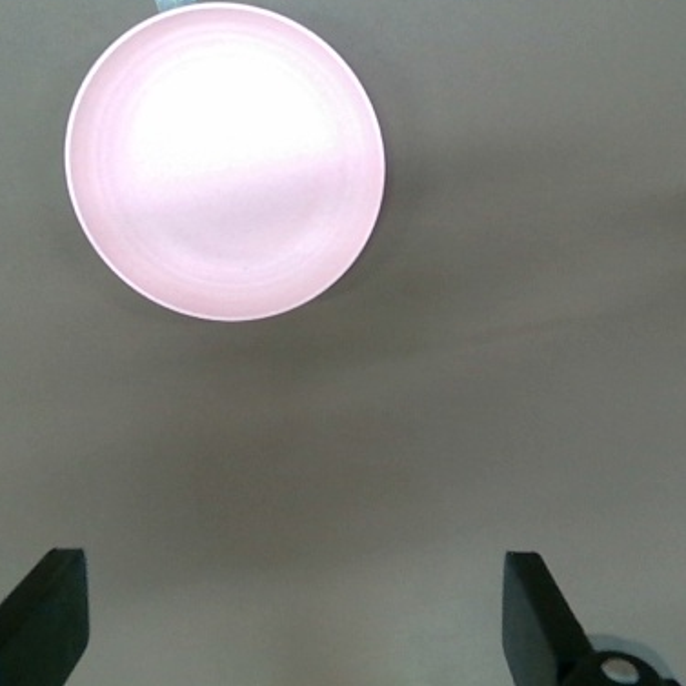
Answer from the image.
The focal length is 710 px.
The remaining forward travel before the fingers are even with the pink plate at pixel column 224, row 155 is 12.1 inches.
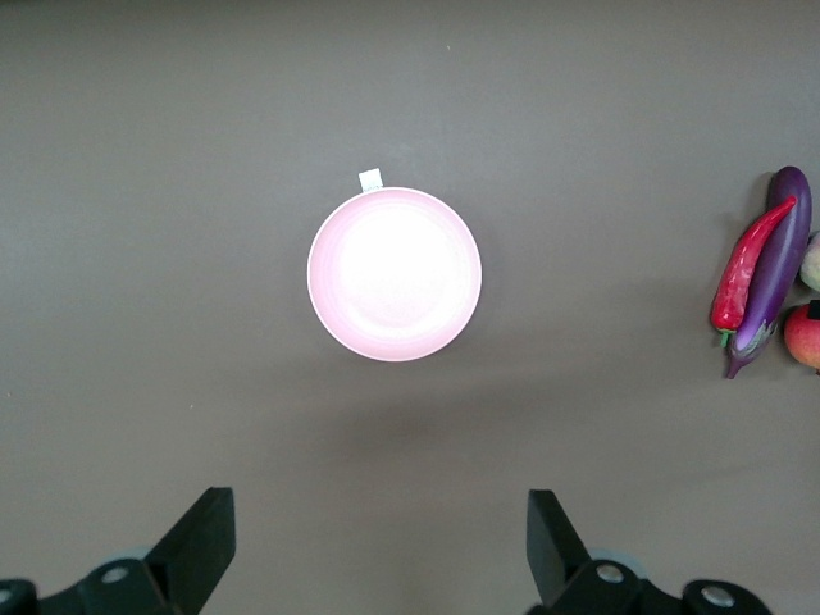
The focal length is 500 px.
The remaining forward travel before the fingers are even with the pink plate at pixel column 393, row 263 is 16.9 inches.
